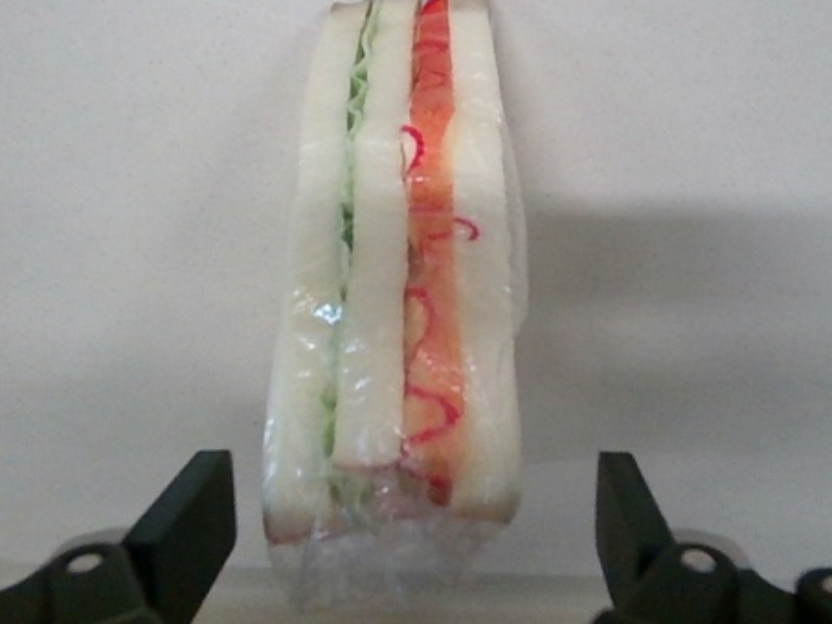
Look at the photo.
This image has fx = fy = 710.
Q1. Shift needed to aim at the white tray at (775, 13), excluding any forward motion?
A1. right by 0.103 metres and up by 0.111 metres

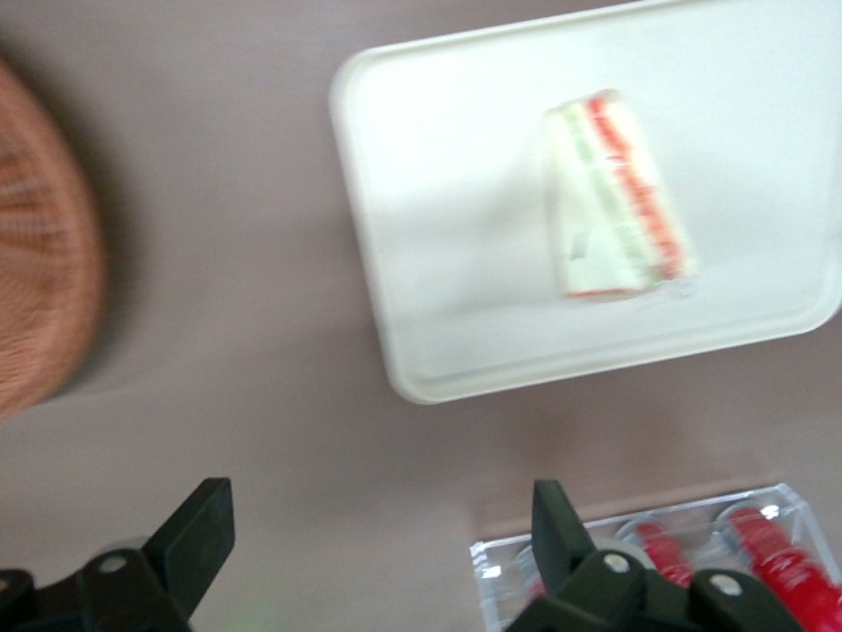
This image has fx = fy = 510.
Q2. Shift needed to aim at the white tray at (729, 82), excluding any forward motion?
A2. right by 0.227 metres and up by 0.186 metres

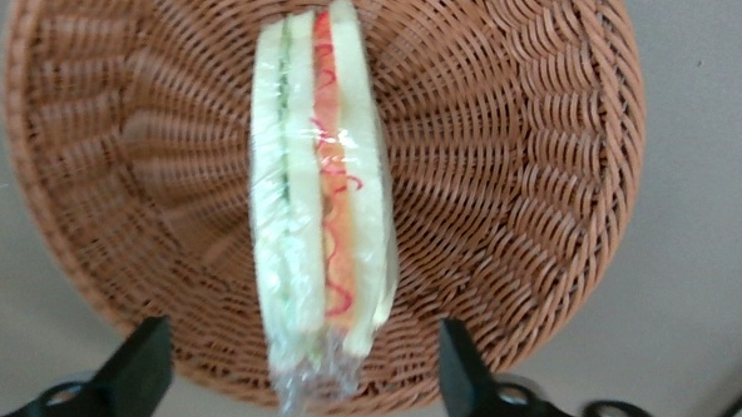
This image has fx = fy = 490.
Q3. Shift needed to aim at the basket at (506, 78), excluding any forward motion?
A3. right by 0.093 metres and up by 0.085 metres

